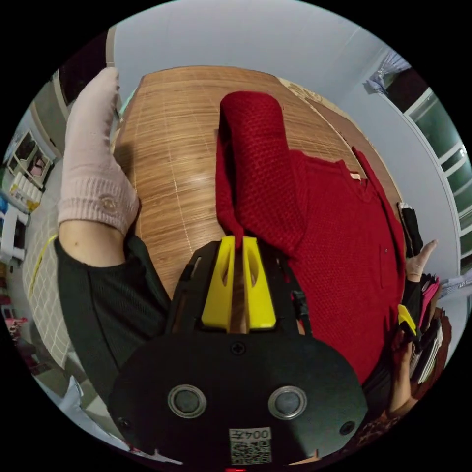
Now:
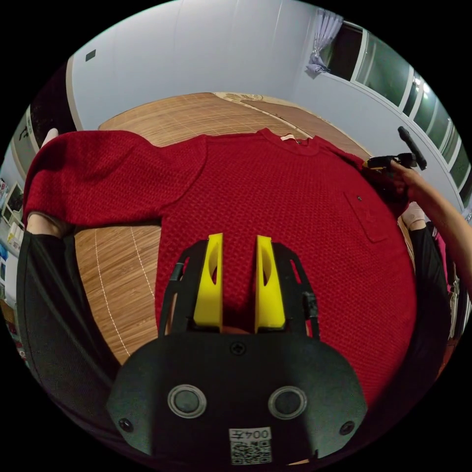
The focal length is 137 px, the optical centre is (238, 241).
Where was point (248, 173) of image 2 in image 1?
[334, 218]
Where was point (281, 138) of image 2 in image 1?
[351, 176]
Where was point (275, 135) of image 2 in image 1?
[348, 171]
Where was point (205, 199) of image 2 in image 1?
[310, 241]
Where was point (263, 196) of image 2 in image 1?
[341, 245]
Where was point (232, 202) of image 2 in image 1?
[325, 248]
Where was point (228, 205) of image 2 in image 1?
[323, 250]
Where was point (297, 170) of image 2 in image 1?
[359, 219]
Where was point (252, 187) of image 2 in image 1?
[336, 235]
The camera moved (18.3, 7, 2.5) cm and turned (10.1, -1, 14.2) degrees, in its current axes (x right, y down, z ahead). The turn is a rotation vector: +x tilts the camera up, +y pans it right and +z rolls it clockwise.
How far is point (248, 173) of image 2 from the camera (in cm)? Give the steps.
In image 1: (334, 218)
Lens distortion: too large to triangulate
Estimated depth ≈ 23.6 cm
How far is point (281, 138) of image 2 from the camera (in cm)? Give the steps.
In image 1: (351, 176)
Lens distortion: too large to triangulate
Estimated depth ≈ 32.7 cm
